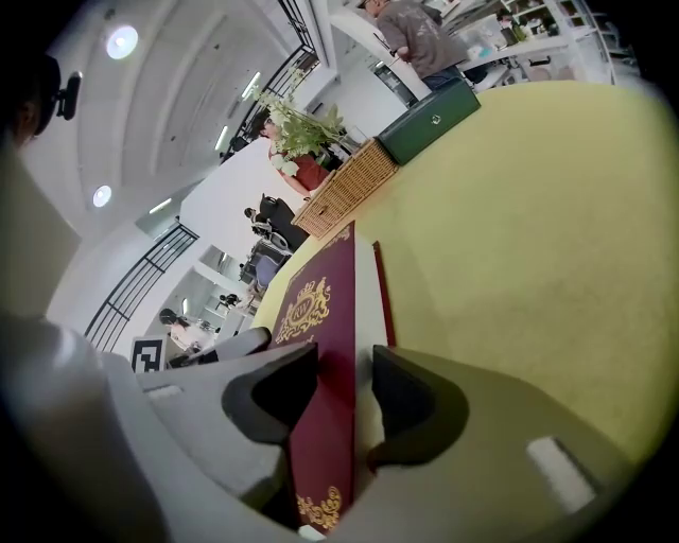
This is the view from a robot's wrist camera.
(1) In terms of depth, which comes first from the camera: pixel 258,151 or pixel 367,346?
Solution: pixel 367,346
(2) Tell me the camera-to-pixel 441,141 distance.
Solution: 244 mm
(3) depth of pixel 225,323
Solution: 959 mm
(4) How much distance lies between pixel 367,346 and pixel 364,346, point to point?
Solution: 3 mm
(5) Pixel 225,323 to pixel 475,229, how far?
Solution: 1355 mm
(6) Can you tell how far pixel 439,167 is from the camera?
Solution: 210 mm
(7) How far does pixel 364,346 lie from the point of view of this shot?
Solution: 105 mm
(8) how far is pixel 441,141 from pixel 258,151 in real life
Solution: 3628 mm
